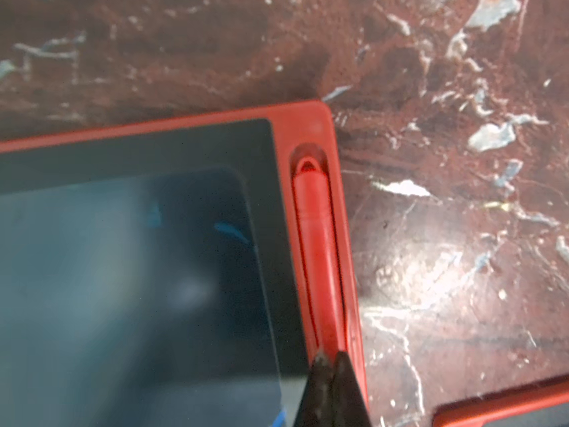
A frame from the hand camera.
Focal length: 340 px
what correction lines the end effector up with the slim red plastic stylus @ (315, 249)? horizontal and vertical
[A] 0cm to the left / 3cm up
[B] 0cm to the left / 3cm down
Answer:
A
